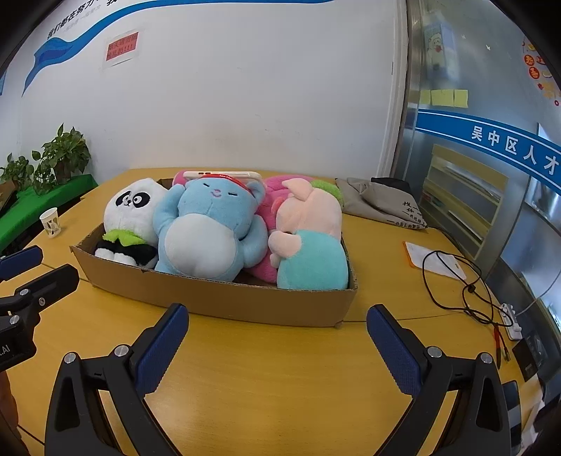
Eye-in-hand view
- Is a grey cloth bag in the frame? Yes or no?
- Yes
- Estimate, in the real 3D scene, the distance from point 211,272 to point 243,116. A rough figure will do.
- 784 mm
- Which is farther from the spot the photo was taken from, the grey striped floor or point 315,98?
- Not in frame
- How far off is point 287,105 from whoever took this picture? A rough figure will do.
- 763 mm
